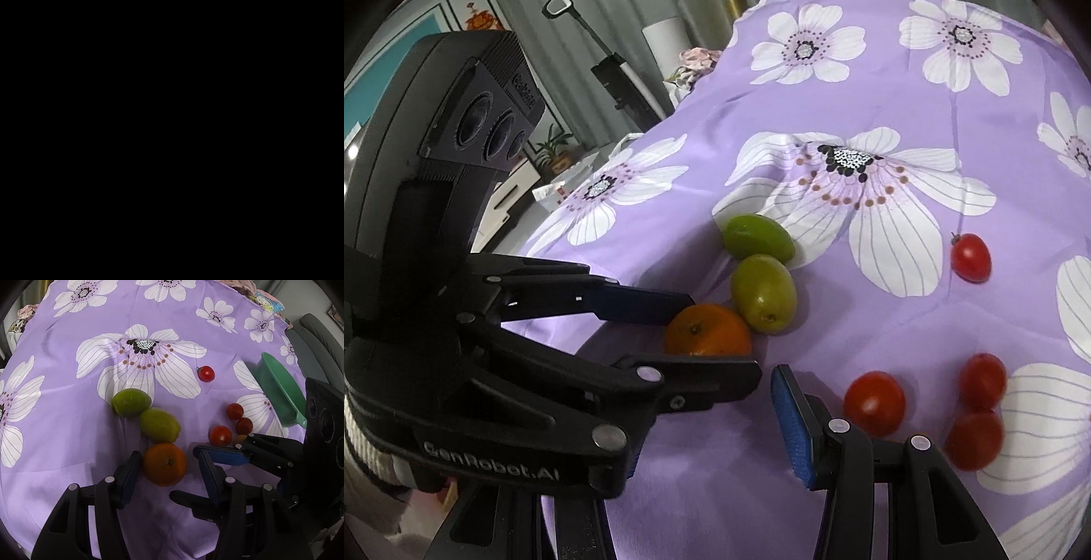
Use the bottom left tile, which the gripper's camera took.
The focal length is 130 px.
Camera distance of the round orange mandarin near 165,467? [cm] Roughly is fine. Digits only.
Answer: 10
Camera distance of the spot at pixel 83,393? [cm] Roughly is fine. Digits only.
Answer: 13
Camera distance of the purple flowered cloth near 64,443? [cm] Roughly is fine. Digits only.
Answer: 11
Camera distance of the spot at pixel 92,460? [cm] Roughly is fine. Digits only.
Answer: 10
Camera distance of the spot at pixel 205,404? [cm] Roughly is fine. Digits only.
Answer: 20
